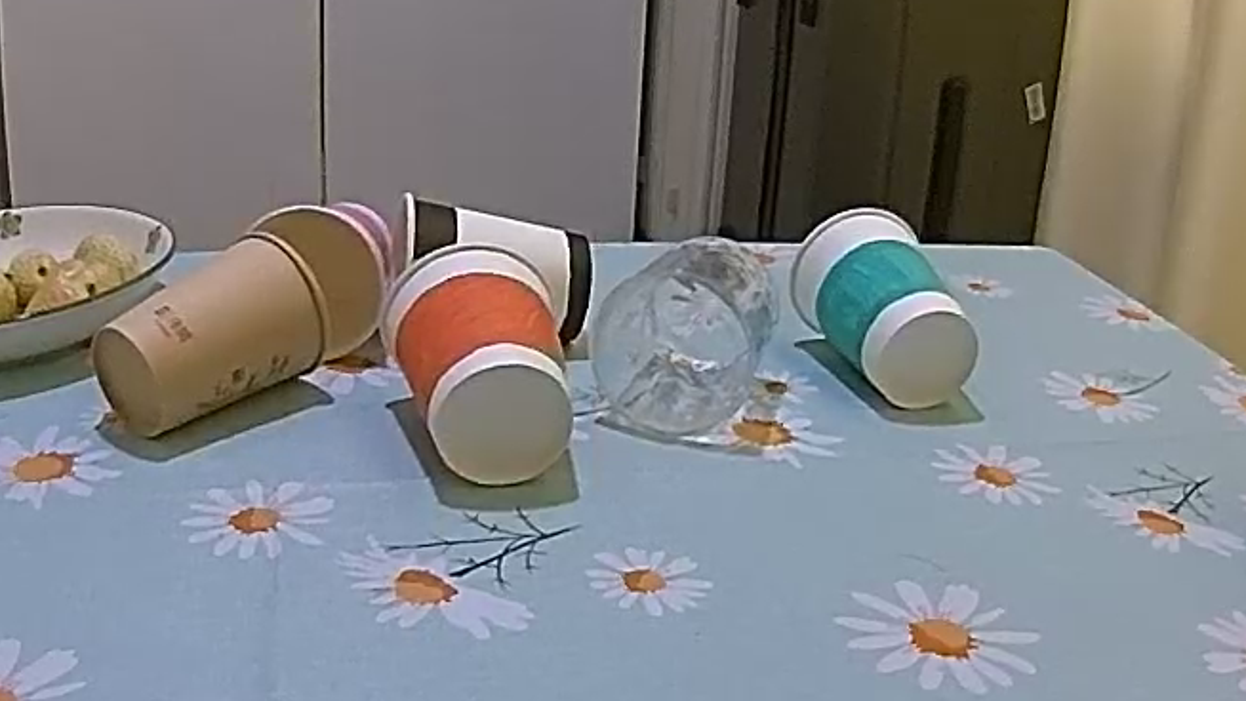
In the camera image, which way does the gripper travel when it goes straight from the brown paper cup at (237, 328) over to the teal-banded cup at (873, 294): left or right?
Right

Would the test x > width / 2 evaluate to true for the brown paper cup at (237, 328)?
No

